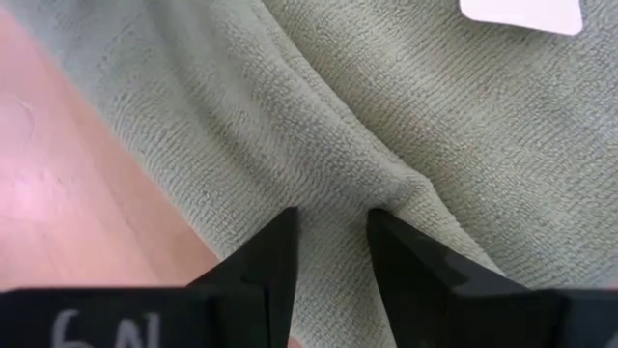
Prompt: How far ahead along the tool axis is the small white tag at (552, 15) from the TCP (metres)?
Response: 0.013 m.

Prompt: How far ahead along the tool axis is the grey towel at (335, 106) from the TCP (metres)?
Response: 0.012 m.

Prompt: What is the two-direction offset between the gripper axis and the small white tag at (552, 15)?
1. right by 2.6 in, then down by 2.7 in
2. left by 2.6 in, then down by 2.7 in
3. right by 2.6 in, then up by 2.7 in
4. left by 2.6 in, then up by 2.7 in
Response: 3.

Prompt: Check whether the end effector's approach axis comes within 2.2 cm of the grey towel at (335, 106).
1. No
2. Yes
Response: 1.

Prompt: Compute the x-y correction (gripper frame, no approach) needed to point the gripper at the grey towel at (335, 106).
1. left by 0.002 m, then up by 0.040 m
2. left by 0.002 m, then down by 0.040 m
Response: 1.

